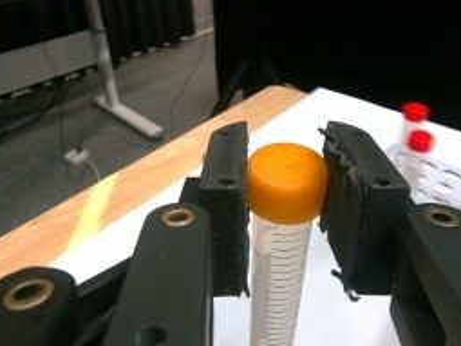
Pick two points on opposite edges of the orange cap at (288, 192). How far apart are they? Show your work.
Real span: about 1.9 cm
Opposite edges: (288, 144), (288, 223)
Span in the image = 223 - 144 = 79 px
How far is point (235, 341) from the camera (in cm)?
31.2
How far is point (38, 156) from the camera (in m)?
1.590
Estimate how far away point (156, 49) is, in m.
2.550
